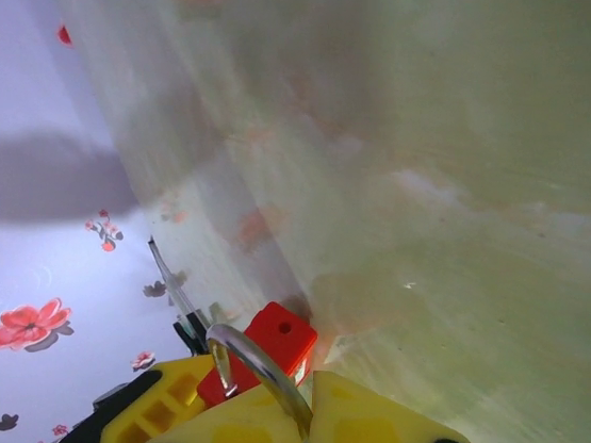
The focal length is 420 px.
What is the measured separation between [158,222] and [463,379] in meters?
0.414

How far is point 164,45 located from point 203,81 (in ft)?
0.124

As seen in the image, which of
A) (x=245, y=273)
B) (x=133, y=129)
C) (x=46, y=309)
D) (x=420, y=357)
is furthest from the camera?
(x=46, y=309)

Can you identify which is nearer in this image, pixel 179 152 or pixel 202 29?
pixel 202 29

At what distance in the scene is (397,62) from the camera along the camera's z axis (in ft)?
0.207

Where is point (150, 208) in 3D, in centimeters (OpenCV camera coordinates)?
(-16.1, -1.5, 46.1)

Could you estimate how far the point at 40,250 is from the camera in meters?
0.617

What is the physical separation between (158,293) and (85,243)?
0.504ft

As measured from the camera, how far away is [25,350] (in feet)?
2.136

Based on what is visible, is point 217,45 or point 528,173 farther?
point 217,45

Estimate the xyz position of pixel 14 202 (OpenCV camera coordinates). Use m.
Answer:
(-0.398, -0.026, 0.582)

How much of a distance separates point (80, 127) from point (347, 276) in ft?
1.985

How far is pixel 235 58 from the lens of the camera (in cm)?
11.2

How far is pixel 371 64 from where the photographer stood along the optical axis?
6.8 centimetres

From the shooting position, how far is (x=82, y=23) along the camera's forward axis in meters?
0.339

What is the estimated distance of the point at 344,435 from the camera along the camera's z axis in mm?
68

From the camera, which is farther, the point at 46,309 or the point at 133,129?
the point at 46,309

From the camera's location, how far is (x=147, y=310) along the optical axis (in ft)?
2.411

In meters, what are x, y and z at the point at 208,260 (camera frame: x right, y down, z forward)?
(-0.058, 0.026, 0.274)

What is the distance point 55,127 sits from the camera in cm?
58.1

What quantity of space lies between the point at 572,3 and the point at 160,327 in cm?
79.9

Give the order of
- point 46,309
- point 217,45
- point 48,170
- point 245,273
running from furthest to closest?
point 46,309, point 48,170, point 245,273, point 217,45

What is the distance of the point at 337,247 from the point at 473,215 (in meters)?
0.046
